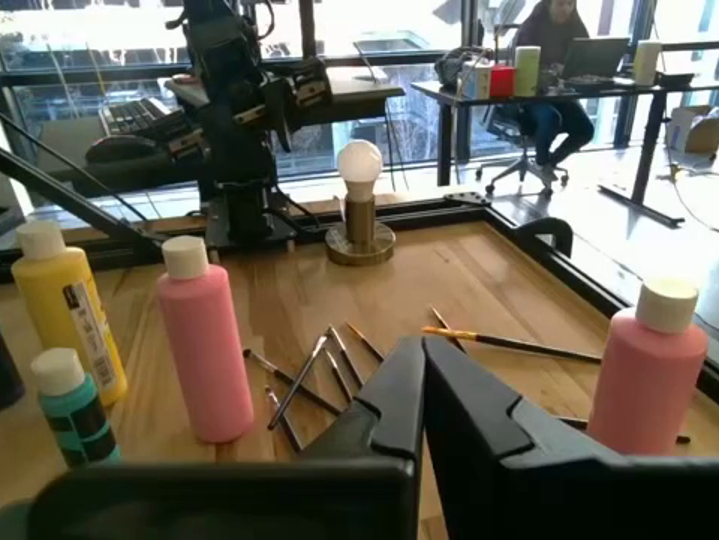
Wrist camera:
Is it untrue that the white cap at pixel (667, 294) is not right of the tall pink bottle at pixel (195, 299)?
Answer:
Yes
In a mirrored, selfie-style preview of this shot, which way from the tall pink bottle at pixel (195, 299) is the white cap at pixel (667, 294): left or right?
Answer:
Left
